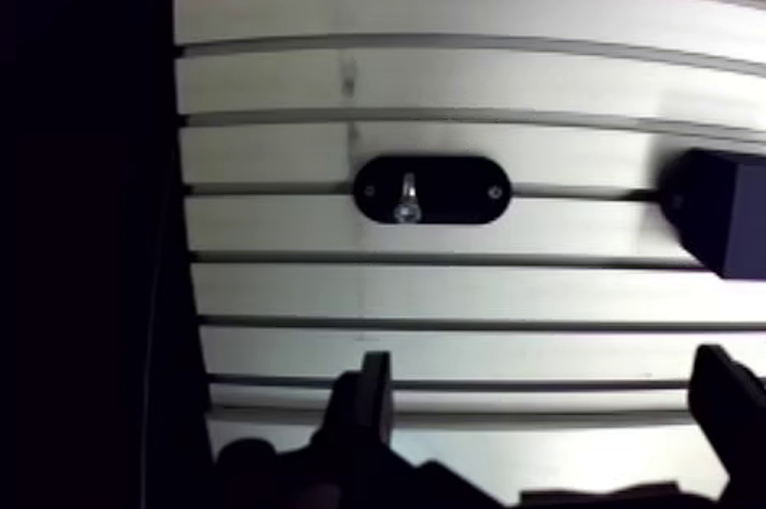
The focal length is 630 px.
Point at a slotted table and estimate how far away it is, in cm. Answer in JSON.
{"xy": [562, 299], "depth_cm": 44.4}
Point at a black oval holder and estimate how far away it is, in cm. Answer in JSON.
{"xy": [464, 192], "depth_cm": 40.1}
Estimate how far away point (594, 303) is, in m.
0.445
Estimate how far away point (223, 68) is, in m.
0.386
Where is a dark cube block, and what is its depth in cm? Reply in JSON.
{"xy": [747, 226], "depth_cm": 35.1}
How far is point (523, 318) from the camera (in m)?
0.449
